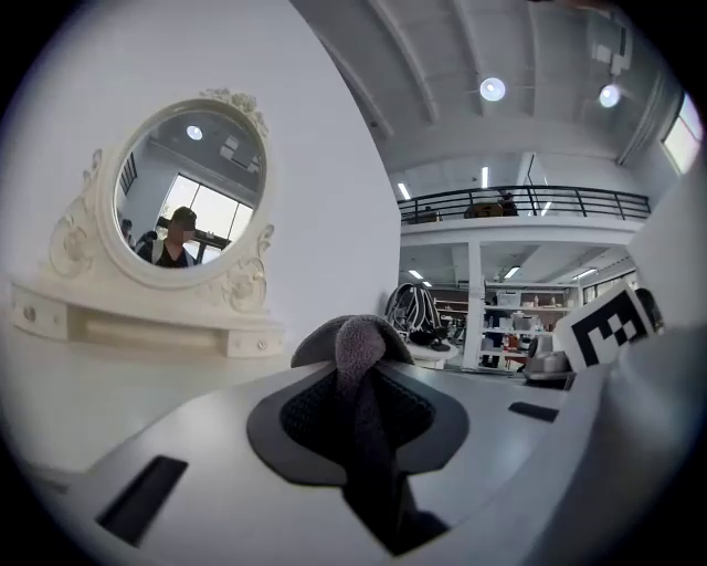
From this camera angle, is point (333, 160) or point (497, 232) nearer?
point (333, 160)

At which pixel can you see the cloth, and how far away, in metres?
(357, 338), 0.095 metres

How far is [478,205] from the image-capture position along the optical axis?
3.02 metres

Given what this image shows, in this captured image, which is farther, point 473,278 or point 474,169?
point 474,169

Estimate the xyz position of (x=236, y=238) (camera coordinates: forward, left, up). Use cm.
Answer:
(45.8, 36.0, 13.1)

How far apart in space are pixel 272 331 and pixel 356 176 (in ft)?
3.46

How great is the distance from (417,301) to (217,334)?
43.07 inches

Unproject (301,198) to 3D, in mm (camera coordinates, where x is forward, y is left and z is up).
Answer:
(652, 214, 345)

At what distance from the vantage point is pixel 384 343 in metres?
0.10

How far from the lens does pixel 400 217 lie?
178.1cm

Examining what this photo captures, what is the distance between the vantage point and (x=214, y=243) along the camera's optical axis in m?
0.42

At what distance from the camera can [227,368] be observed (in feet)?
0.96

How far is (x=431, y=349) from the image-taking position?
0.79 m

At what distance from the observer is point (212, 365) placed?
28.2 cm

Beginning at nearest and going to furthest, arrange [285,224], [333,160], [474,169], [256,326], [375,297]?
[256,326]
[285,224]
[333,160]
[375,297]
[474,169]

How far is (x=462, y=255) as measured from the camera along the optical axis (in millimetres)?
3408

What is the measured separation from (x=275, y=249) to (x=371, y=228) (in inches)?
31.65

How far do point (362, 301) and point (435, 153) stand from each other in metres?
4.78
